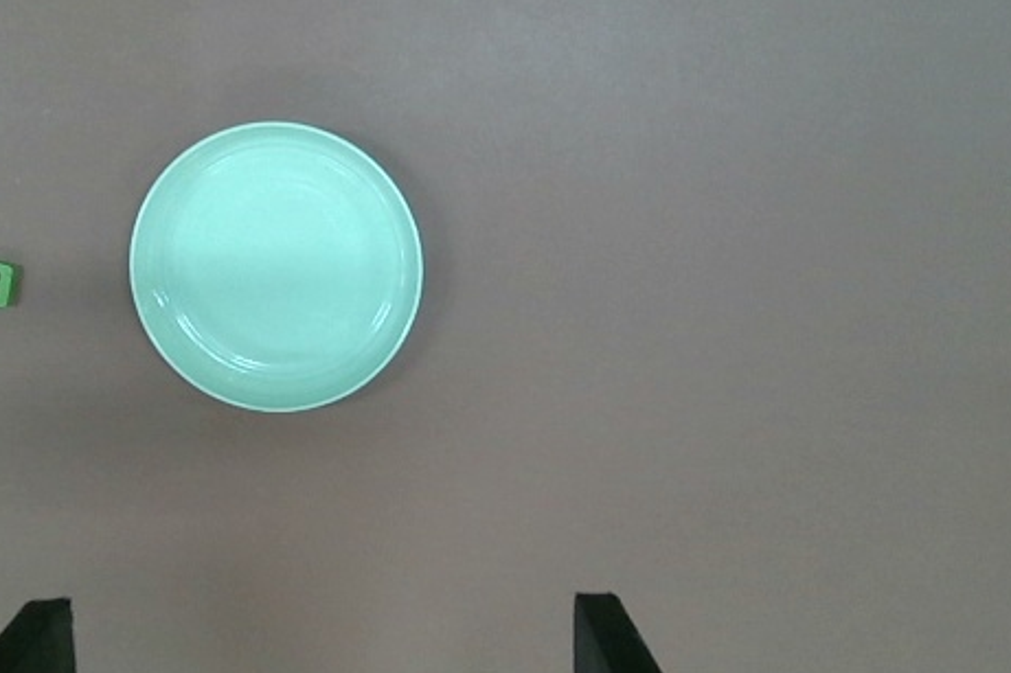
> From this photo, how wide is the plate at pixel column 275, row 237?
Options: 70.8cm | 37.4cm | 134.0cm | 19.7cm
19.7cm
